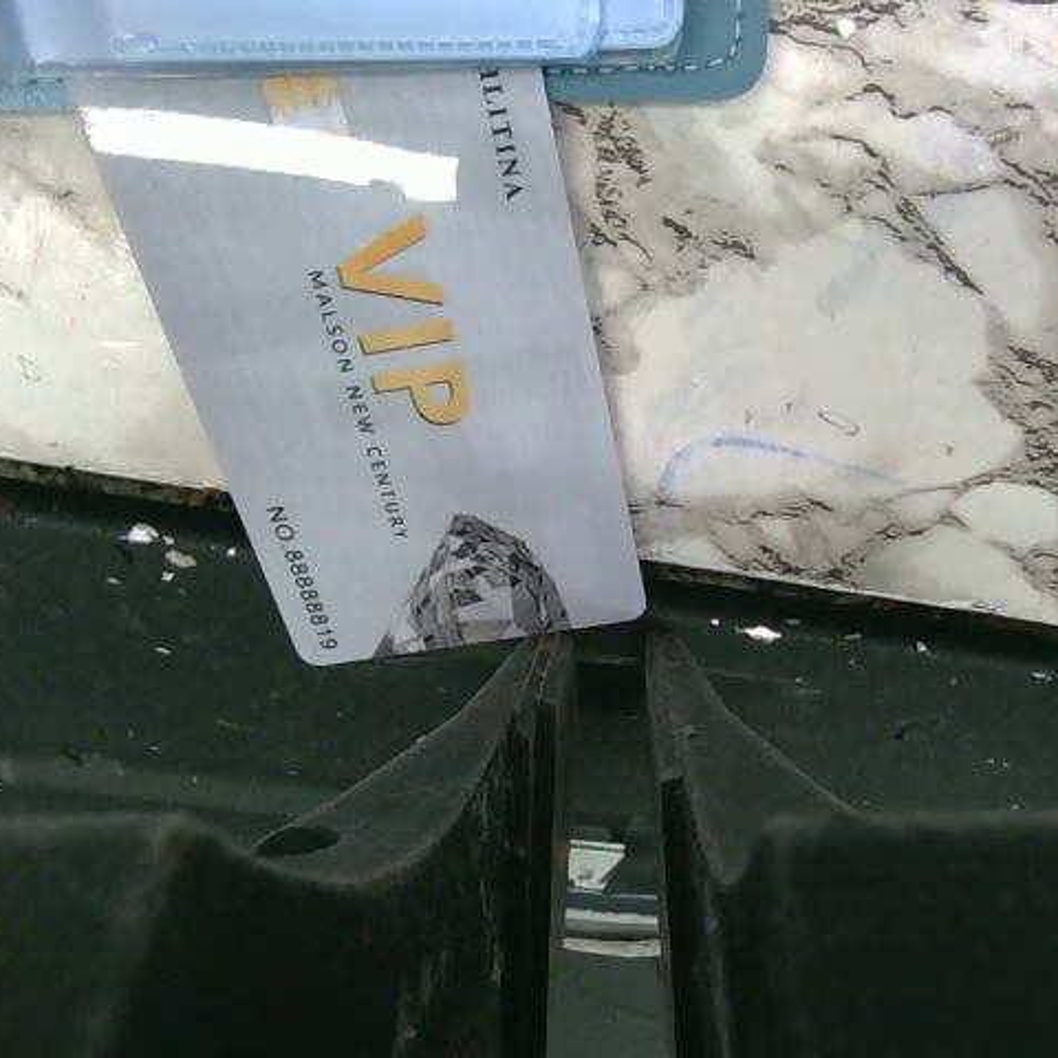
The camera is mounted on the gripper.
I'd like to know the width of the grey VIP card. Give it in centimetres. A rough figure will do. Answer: About 5 cm across.
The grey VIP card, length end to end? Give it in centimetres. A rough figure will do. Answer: Approximately 8 cm.
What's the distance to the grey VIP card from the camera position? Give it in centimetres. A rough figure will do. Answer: Depth: 12 cm.
